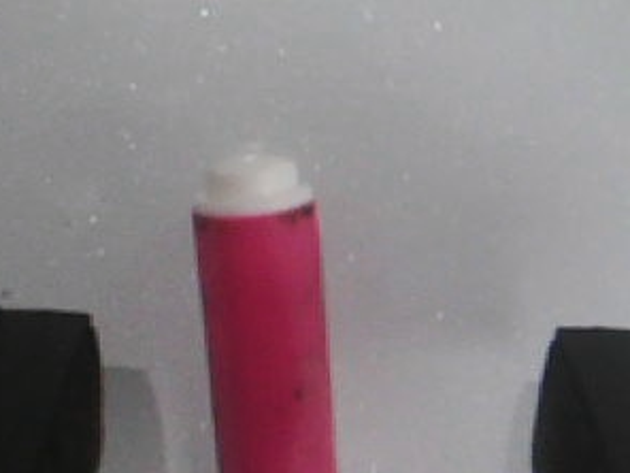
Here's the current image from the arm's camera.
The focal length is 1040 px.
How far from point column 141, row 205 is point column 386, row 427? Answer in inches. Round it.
about 2 inches

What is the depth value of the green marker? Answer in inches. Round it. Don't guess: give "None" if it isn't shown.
None

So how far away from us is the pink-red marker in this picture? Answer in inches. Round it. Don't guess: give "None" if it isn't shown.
about 5 inches

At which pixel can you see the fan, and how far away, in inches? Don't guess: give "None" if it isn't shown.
None

